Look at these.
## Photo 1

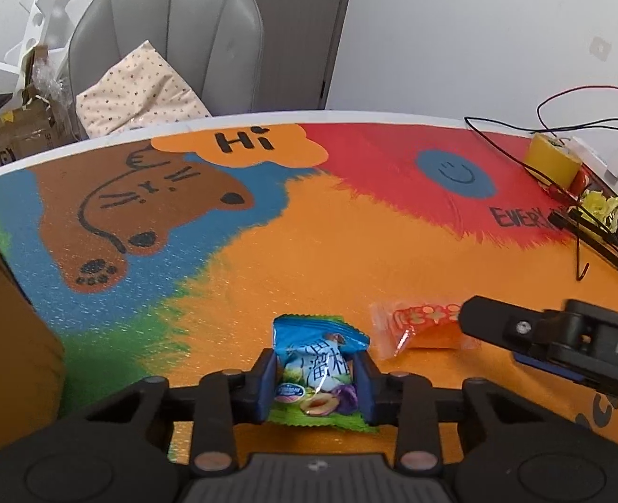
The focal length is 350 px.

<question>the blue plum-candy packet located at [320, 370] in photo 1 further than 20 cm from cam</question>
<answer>no</answer>
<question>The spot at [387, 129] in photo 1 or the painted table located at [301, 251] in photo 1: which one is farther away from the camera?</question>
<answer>spot at [387, 129] in photo 1</answer>
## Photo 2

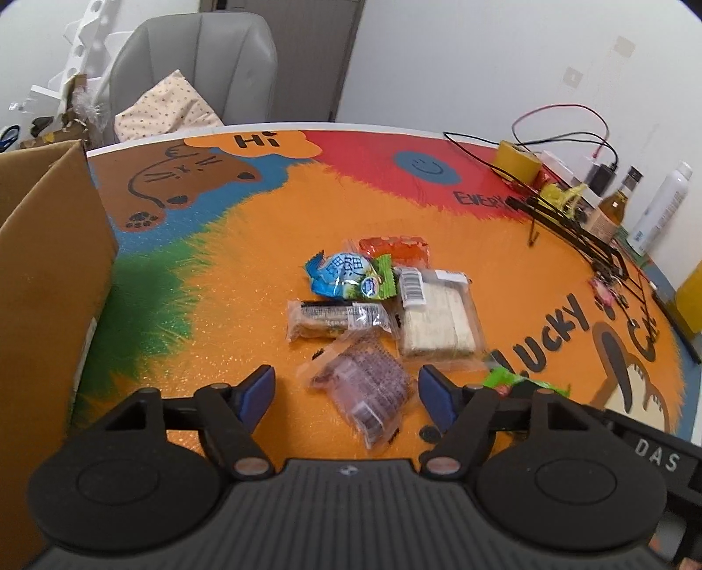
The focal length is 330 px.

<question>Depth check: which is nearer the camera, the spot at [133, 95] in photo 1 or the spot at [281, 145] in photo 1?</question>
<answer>spot at [281, 145] in photo 1</answer>
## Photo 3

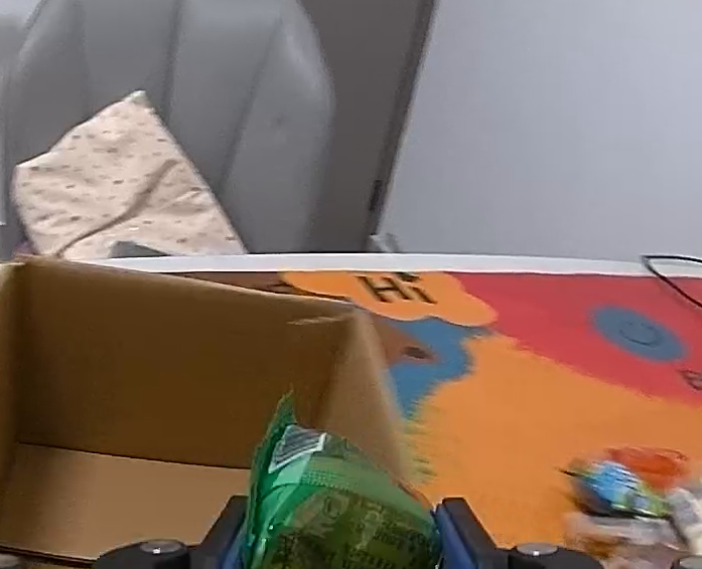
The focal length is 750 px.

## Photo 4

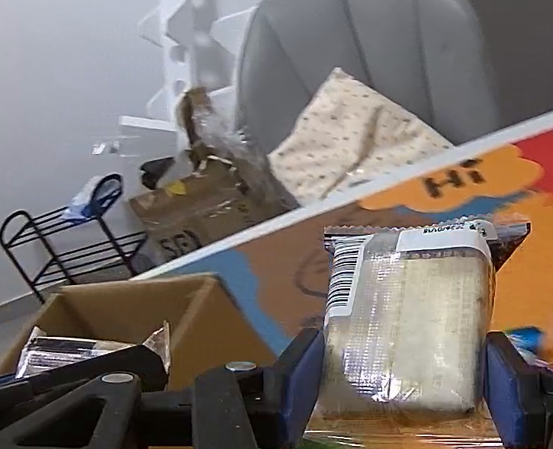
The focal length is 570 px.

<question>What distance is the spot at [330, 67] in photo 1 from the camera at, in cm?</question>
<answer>179.1</answer>
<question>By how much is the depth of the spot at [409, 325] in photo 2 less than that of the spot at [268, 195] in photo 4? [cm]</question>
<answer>178.4</answer>
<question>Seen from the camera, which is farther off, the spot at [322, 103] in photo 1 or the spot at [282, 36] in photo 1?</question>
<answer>spot at [322, 103] in photo 1</answer>
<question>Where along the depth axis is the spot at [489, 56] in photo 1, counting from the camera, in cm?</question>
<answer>84.8</answer>
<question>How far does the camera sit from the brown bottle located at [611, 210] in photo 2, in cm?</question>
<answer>37.3</answer>
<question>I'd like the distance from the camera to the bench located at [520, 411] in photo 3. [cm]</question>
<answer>47.9</answer>
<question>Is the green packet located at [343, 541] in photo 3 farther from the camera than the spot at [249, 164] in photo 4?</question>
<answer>no</answer>
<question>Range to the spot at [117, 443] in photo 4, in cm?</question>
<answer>7.7</answer>
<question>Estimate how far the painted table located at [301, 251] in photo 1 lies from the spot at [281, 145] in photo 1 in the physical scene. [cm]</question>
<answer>14.4</answer>
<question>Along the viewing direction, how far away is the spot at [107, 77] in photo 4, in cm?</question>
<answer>203.5</answer>
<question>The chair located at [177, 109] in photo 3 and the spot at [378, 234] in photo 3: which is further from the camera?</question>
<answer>spot at [378, 234] in photo 3</answer>
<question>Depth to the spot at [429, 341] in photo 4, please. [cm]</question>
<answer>12.6</answer>
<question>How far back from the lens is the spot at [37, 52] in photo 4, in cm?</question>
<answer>201.5</answer>
